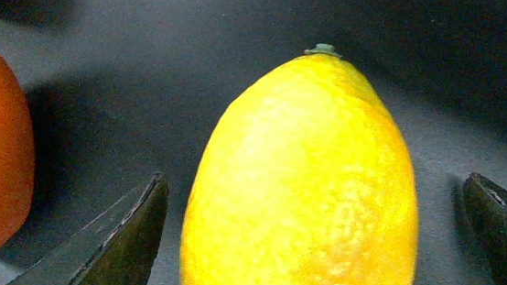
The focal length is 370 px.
how far forward along the gripper's pointing direction is the orange relative to the finger tips
A) 0.012 meters B) 0.027 meters
A) 0.012 meters

What about the yellow lemon, within 0.02 meters of the jaw tips?
A) No B) Yes
A) No

does the gripper need to shift left to line up with the orange
A) Yes B) No
A) Yes

